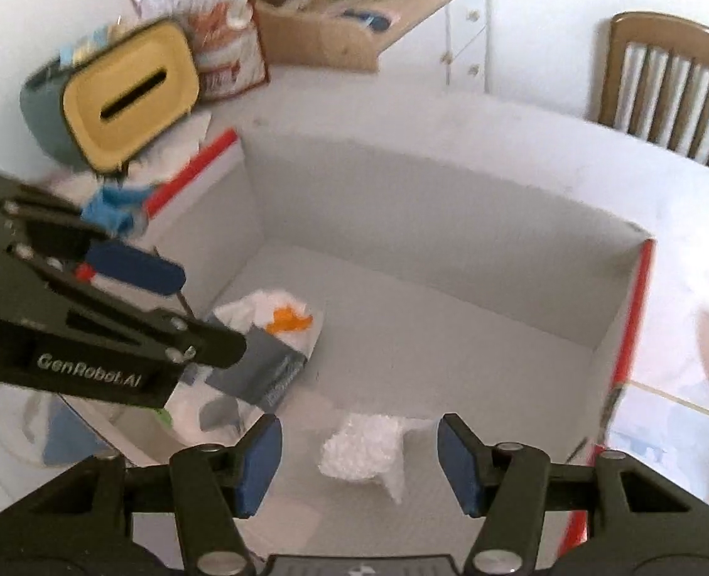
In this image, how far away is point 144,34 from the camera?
0.430m

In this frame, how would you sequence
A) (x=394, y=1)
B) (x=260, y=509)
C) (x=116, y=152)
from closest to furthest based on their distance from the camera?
(x=260, y=509)
(x=116, y=152)
(x=394, y=1)

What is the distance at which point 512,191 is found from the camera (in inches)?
9.44

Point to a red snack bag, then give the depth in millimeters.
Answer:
[202,1], 474 millimeters

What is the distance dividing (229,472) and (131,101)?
50.0 centimetres

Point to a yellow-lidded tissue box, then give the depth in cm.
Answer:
(133, 95), 45.8 cm

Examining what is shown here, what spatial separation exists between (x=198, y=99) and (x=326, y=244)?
1.172 ft

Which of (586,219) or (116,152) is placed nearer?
(586,219)

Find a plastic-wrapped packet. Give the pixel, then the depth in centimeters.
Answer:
(265, 347), 27.5 centimeters

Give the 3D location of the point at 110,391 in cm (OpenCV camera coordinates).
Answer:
(-7.1, 2.9, 12.1)

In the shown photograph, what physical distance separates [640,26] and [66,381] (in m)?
1.032

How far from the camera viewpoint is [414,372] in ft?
0.966

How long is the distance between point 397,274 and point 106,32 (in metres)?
0.400

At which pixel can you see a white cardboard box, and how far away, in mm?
[428,196], 276 mm

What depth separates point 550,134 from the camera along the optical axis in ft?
1.467

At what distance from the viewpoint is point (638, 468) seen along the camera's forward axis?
74 millimetres

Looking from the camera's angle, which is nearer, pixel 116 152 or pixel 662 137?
pixel 116 152

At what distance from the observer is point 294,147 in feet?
0.991

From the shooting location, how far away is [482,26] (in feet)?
3.094

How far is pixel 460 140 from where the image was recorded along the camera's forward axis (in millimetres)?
452

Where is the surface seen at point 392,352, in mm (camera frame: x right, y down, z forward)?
(25, 42, 306)

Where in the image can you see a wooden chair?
(698,83)
